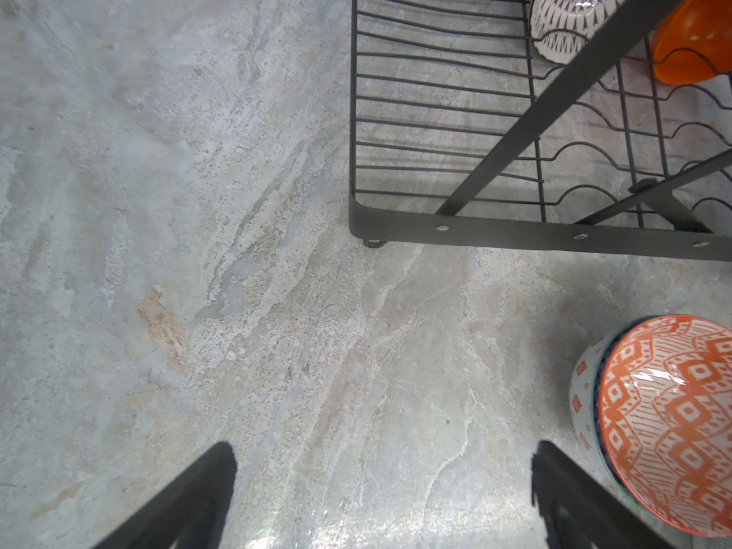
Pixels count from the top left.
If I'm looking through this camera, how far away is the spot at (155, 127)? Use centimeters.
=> Approximately 23.5 centimeters
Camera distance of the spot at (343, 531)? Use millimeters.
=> Approximately 203 millimeters
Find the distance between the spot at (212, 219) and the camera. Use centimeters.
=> Approximately 22.8 centimeters
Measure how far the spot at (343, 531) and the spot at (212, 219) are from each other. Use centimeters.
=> Approximately 21.9 centimeters
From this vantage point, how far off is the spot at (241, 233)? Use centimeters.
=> Approximately 22.9 centimeters
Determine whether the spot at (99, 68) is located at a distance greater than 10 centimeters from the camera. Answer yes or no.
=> Yes
